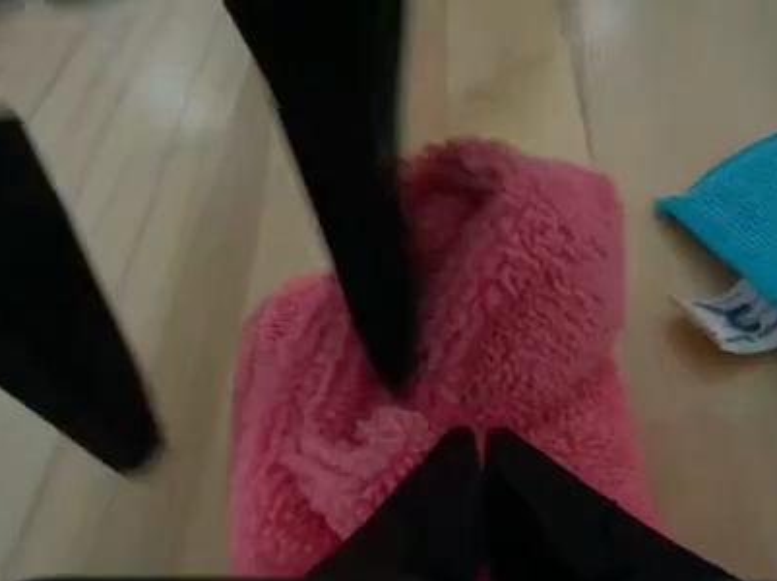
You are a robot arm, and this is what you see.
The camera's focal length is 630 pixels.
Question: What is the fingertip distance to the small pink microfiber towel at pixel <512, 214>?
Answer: Approximately 0.049 m.

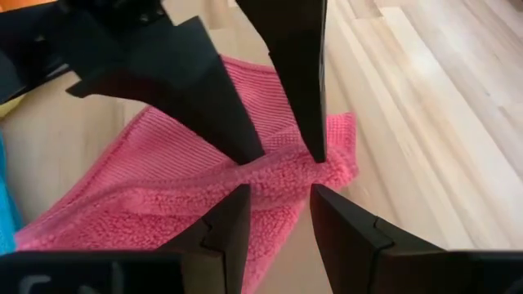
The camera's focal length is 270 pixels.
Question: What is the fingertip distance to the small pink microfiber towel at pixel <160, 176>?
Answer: Approximately 0.071 m.

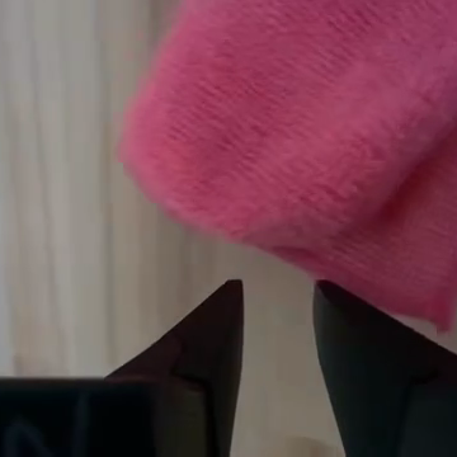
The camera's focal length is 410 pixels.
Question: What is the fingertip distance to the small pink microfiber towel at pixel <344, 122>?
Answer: Approximately 0.050 m.

